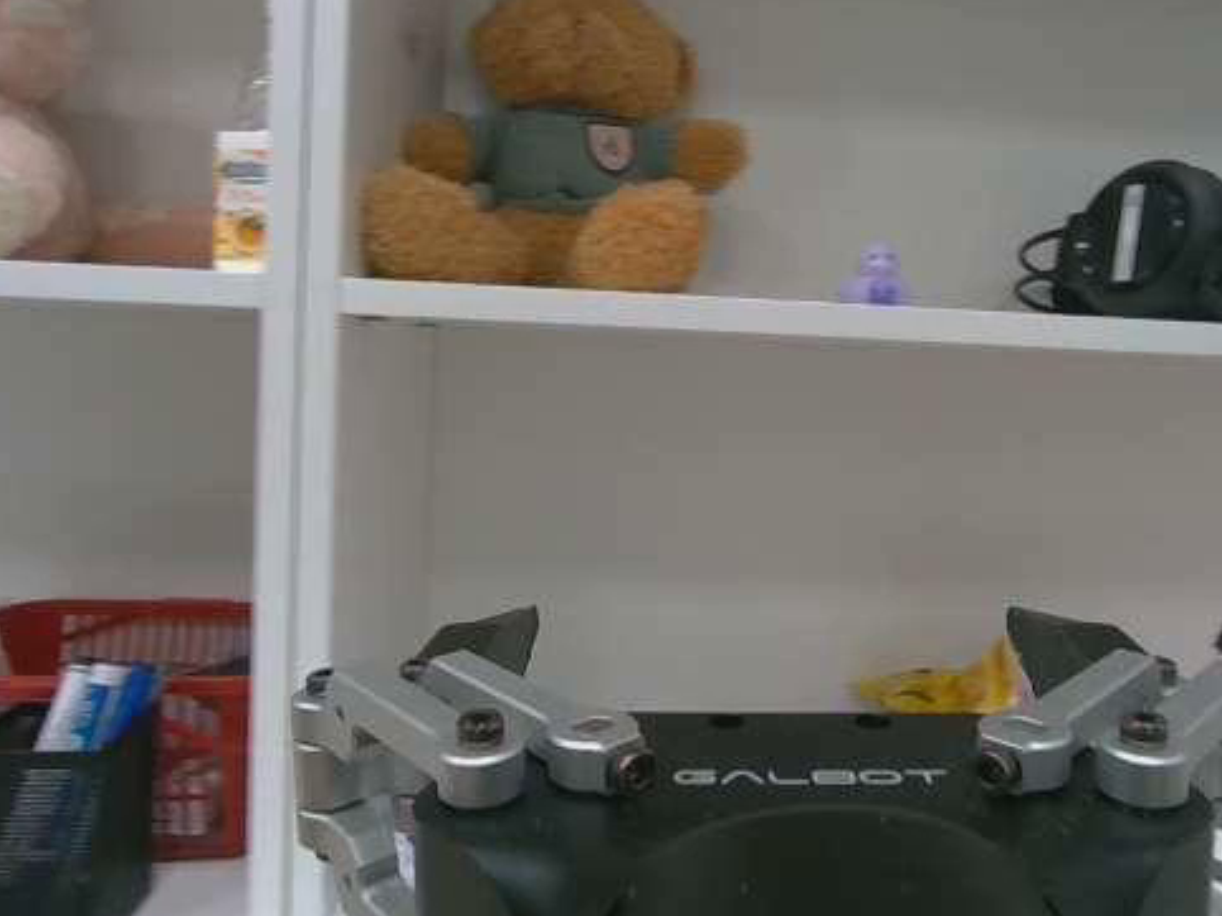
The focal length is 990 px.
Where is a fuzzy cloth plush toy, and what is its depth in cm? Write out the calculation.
Location: (573, 188)
Opposite edges: (417, 121), (743, 138)
Apparent span = sqrt((743 - 417)**2 + (138 - 121)**2) = 326 px
True span ~ 20.9 cm
Depth = focal length * true span / apparent span = 990 * 20.9 / 326 = 63.5 cm
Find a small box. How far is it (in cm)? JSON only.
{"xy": [44, 828], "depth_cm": 47.5}
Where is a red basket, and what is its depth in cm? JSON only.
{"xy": [21, 656], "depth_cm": 69.1}
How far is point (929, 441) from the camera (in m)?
0.772
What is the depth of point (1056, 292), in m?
0.675
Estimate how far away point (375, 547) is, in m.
0.594
